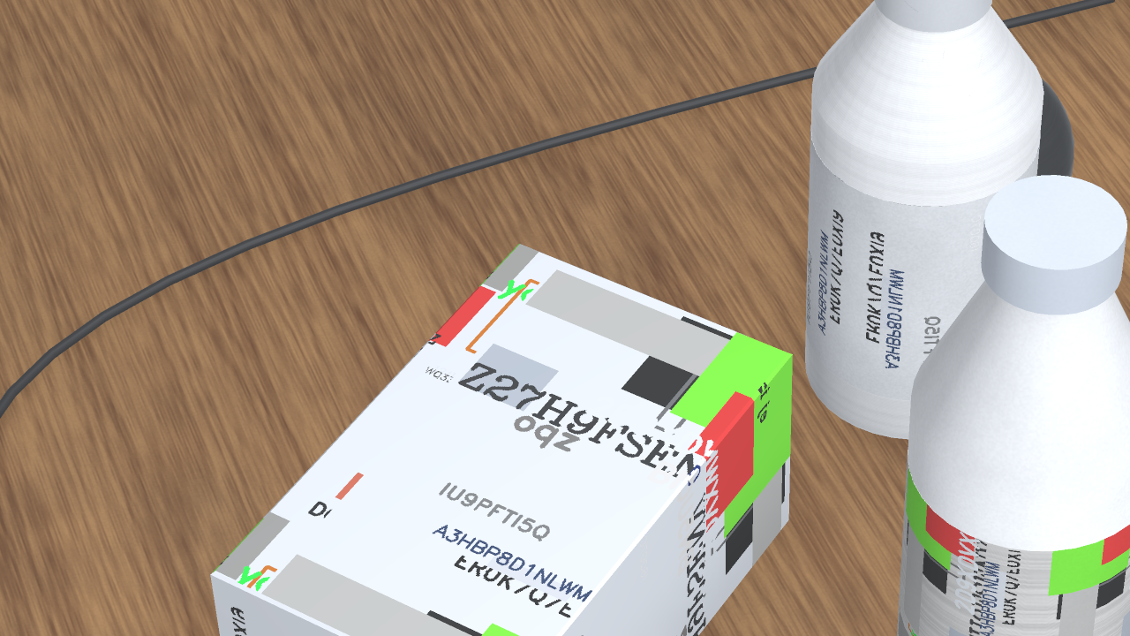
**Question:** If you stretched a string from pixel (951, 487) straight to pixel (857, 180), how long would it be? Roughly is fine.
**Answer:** 14 cm

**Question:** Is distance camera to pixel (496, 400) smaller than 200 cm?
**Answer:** yes

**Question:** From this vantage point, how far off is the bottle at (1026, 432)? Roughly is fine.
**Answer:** 71 cm

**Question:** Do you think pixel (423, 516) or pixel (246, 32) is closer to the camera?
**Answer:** pixel (423, 516)

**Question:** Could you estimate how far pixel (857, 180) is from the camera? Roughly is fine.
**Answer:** 85 cm

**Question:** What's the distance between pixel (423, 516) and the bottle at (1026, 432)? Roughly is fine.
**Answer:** 16 cm

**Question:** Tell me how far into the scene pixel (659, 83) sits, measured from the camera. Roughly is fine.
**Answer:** 102 cm

